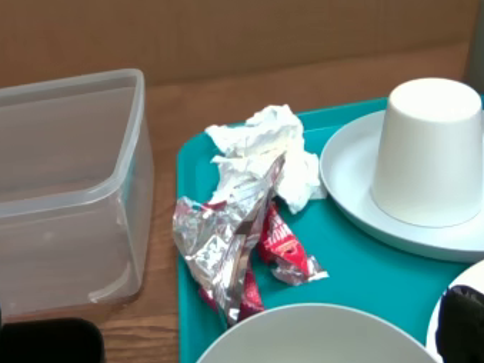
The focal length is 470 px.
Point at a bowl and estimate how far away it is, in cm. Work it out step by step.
Location: (321, 343)
Edges: (207, 348), (424, 348)
Span in the image = 424 - 207 = 217 px
Real span ≈ 9.6 cm
Depth = focal length · real span / span in the image = 470 · 9.6 / 217 = 20.8 cm
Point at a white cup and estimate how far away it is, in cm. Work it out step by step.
Location: (426, 189)
Edges: (426, 79), (426, 226)
Span in the image = 226 - 79 = 147 px
Real span ≈ 10.2 cm
Depth = focal length · real span / span in the image = 470 · 10.2 / 147 = 32.6 cm
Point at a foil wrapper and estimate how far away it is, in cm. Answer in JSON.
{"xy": [216, 227], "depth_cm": 29.3}
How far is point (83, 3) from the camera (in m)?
0.583
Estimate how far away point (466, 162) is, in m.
0.299
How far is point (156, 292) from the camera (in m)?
0.314
